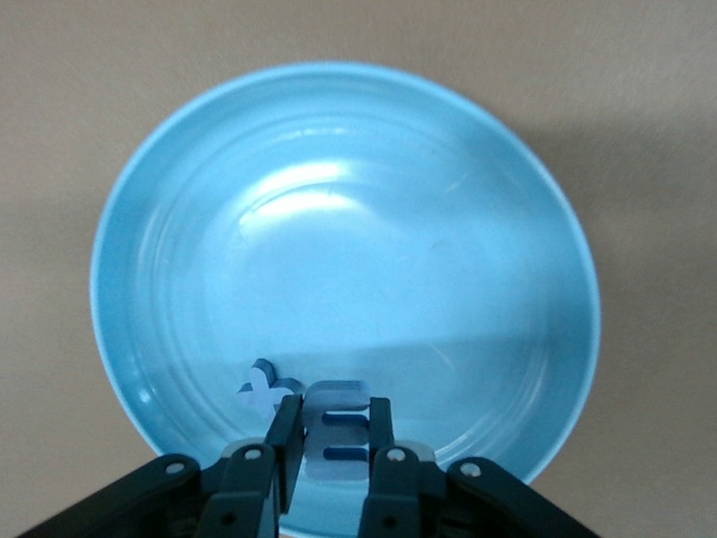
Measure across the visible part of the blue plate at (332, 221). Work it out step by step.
Real size ≈ 18.8 cm
Edge pixels: (93, 256), (595, 279)
Size in the image = √((595 − 93)² + (279 − 256)²) = 503 px
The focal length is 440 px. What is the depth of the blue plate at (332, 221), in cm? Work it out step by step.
Depth = focal length × real size ÷ size in the image = 440 × 18.8 ÷ 503 = 16.4 cm
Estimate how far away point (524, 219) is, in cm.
15.8
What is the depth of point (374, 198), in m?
0.174
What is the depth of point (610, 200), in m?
0.168
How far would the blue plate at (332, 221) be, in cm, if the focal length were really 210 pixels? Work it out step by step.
Depth = focal length × real size ÷ size in the image = 210 × 18.8 ÷ 503 = 7.8 cm
